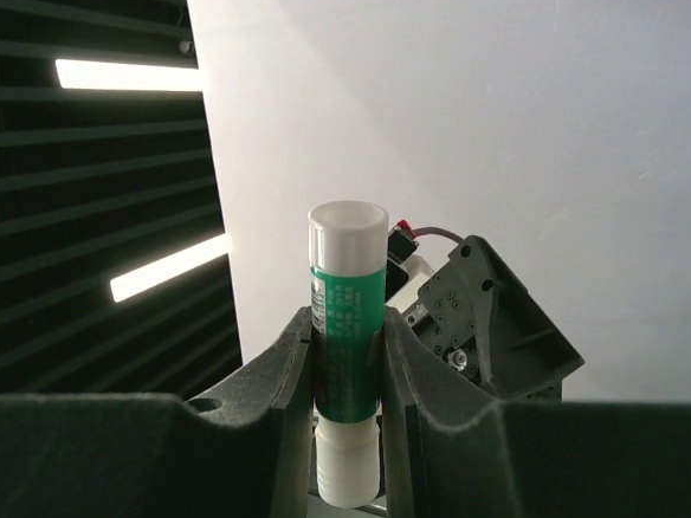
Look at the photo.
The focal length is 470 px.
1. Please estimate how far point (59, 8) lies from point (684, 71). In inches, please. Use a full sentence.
Taking depth into account, point (59, 8) and point (684, 71) are 88.0 in apart.
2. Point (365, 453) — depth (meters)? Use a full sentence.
Point (365, 453) lies at roughly 0.138 m from the camera.
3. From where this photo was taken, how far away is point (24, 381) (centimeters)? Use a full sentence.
From the lens, point (24, 381) is about 206.1 cm away.
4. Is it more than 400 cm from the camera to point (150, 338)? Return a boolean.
False
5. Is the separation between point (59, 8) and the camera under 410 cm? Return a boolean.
True
